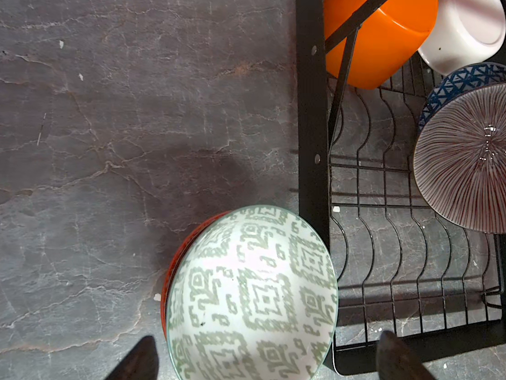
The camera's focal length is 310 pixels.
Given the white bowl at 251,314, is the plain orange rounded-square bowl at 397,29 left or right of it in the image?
right
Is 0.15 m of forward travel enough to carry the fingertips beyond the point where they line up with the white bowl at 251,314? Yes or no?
yes
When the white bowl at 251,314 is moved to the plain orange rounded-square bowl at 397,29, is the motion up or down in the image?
up
